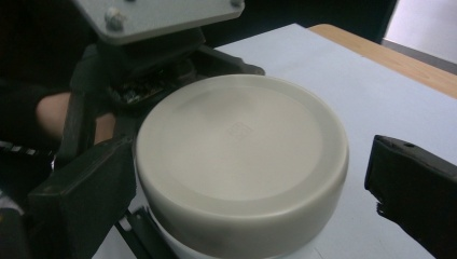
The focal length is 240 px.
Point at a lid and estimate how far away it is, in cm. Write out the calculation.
Position in the image: (237, 141)
Opposite edges: (136, 166), (347, 166)
Size in pixels = 347 - 136 = 211 px
True size: about 6.8 cm
Distance = focal length * true size / size in pixels = 240 * 6.8 / 211 = 7.7 cm
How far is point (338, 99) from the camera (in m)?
0.350
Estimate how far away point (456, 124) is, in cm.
29.5
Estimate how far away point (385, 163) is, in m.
0.076
